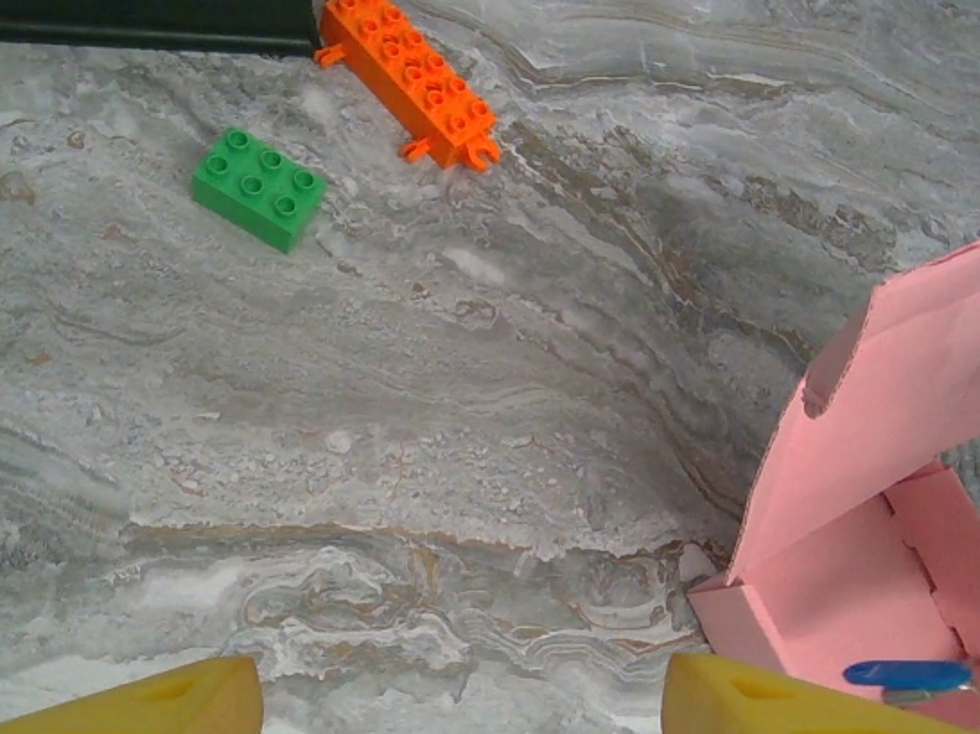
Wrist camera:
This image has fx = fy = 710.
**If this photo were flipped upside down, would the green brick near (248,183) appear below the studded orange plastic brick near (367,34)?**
no

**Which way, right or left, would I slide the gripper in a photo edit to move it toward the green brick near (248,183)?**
left

